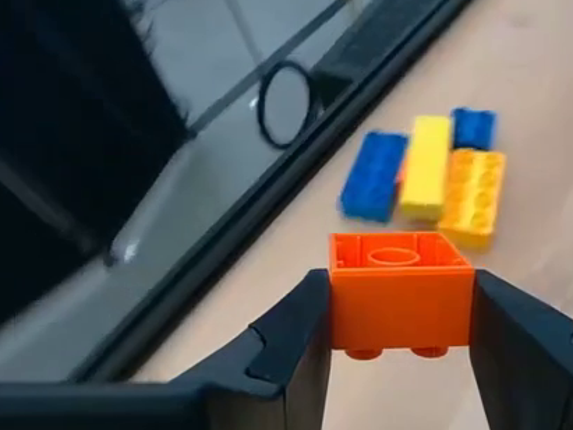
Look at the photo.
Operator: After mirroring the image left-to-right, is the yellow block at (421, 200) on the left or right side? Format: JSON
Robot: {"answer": "left"}
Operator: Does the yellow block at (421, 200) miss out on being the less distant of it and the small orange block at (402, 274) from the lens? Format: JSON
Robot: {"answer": "yes"}
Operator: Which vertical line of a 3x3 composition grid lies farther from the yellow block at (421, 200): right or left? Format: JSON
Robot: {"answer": "left"}
